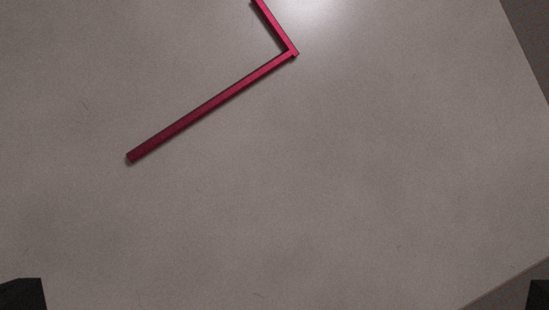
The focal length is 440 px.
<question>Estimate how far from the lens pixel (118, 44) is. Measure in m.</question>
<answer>0.186 metres</answer>
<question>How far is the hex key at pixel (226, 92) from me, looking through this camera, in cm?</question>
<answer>18.8 centimetres</answer>
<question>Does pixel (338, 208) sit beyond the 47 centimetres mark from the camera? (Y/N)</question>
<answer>N</answer>
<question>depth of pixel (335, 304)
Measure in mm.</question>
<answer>192 millimetres</answer>
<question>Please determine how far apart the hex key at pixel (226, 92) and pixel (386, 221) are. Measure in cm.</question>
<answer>9.2 centimetres</answer>
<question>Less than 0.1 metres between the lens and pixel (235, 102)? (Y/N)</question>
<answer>N</answer>
